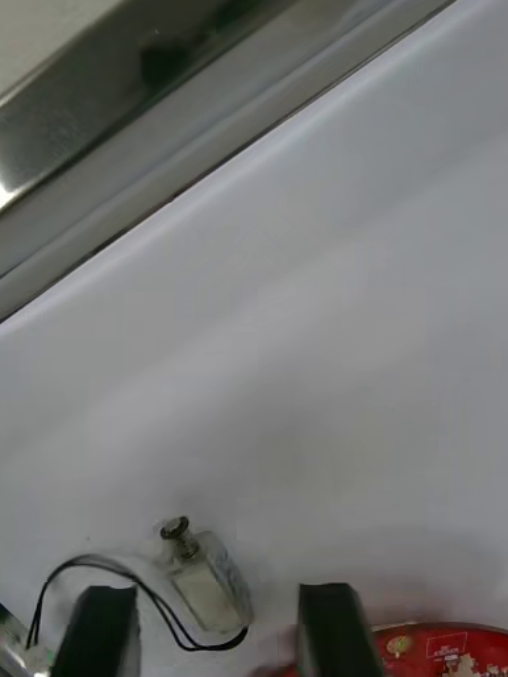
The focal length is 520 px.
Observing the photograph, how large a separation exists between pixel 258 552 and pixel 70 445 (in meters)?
0.05

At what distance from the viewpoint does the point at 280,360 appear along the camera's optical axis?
111mm

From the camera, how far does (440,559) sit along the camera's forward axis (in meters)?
0.13

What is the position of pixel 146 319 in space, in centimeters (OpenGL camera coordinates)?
(-2.2, 0.4, -10.5)

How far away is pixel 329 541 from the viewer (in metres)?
0.12

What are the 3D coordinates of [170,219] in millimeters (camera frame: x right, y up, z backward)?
(-16, 23, -100)

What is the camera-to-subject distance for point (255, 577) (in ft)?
0.41

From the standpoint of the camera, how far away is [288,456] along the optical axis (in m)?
0.12

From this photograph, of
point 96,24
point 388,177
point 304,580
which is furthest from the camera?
point 304,580

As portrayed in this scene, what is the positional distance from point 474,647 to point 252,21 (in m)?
0.14

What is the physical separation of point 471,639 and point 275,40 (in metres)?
0.13

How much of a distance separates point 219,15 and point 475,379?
0.09 metres

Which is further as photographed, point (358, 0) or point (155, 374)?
point (155, 374)

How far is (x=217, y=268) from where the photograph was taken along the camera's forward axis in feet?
0.34

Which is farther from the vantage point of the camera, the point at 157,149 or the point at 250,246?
the point at 250,246

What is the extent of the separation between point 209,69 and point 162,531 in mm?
94

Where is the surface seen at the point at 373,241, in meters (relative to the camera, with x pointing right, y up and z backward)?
(0.024, 0.019, -0.106)

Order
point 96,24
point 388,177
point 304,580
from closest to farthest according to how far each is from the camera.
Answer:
point 96,24 → point 388,177 → point 304,580

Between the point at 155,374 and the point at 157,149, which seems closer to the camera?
the point at 157,149

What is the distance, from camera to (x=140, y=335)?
4.16 inches

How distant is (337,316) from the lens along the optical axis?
0.11 m

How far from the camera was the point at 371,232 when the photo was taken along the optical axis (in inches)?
4.14
